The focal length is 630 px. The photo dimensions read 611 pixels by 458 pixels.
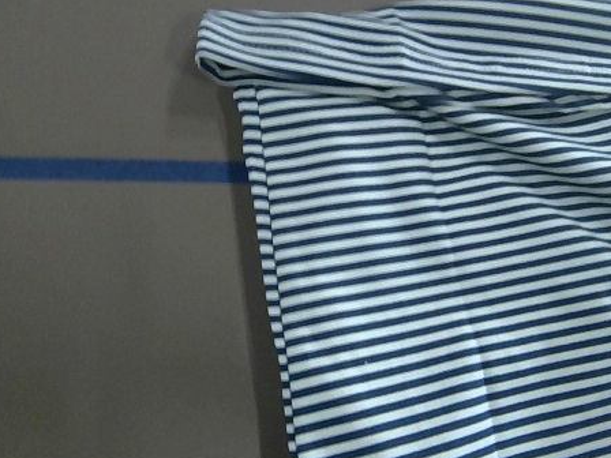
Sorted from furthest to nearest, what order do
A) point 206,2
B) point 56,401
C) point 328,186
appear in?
point 206,2, point 328,186, point 56,401

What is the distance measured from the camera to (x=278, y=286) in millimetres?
252

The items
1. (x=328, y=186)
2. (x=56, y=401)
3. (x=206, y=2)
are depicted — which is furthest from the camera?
(x=206, y=2)

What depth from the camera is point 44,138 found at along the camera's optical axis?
262 millimetres

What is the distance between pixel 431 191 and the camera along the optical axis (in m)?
0.27

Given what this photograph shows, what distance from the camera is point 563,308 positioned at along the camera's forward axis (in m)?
0.27

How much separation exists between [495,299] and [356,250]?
0.210 ft

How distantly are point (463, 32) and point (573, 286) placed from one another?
123mm

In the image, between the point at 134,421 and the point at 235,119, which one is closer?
the point at 134,421

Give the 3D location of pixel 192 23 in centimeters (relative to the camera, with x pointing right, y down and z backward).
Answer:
(-5.1, -9.2, -28.5)

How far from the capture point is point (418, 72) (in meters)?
0.27

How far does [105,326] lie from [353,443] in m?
0.10

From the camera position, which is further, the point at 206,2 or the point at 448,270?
the point at 206,2

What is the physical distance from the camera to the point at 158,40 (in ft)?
0.92

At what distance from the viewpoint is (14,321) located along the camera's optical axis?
240 mm

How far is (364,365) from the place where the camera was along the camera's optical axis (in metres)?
0.25

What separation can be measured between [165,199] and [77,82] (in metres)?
0.07

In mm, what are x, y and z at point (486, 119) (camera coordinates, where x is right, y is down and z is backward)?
(80, -49, -280)

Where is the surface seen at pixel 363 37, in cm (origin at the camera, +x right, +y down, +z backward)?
(2.5, -8.3, -27.5)

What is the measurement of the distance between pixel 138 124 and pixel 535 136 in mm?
173

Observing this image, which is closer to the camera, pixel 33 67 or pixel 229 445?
pixel 229 445

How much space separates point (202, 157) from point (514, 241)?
140 mm

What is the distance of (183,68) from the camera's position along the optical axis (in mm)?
278
